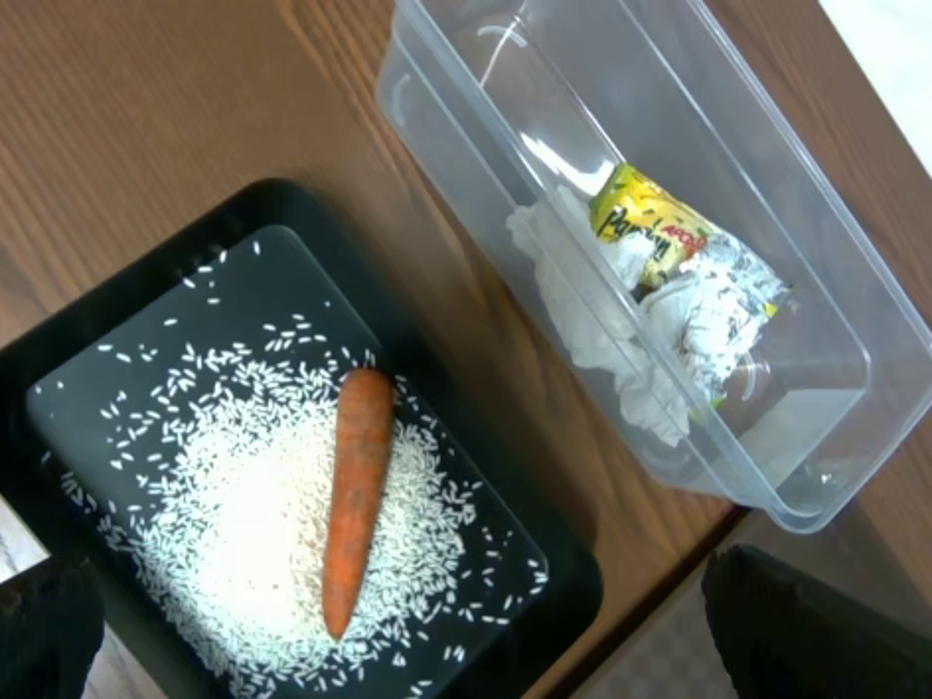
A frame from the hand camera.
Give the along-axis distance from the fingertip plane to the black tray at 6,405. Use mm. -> Roughly 186 mm.
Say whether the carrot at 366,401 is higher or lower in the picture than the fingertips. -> The carrot at 366,401 is higher in the picture.
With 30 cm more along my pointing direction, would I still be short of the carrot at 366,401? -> No
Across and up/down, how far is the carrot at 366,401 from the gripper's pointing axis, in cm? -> In the end effector's frame, pointing the fingers straight at the carrot at 366,401 calls for a shift of 1.6 cm to the left and 8.5 cm down.
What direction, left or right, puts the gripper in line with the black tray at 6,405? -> Should be left.
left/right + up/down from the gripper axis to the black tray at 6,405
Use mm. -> It's 183 mm to the left and 79 mm down in the gripper's frame.
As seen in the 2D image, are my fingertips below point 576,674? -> No.
